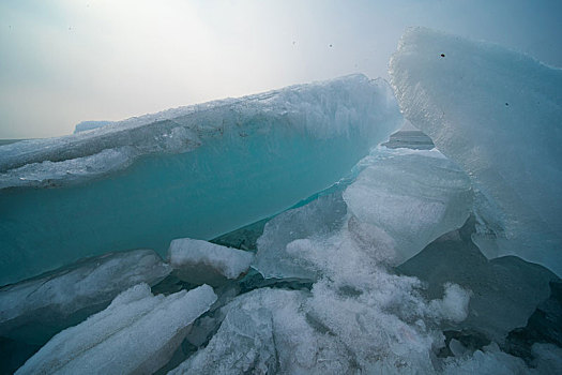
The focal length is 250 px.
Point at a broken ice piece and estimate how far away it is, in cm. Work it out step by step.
Position in the image: (207, 261)
Edges: (168, 256), (248, 266)
Size in pixels = √((248 - 168)² + (266 - 256)²) = 81 px
Actual size ≈ 31.0 cm
Distance = focal length · actual size / size in pixels = 250 · 31.0 / 81 = 95.7 cm
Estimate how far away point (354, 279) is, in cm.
86.8
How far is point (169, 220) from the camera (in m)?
1.251
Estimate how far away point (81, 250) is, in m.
1.133
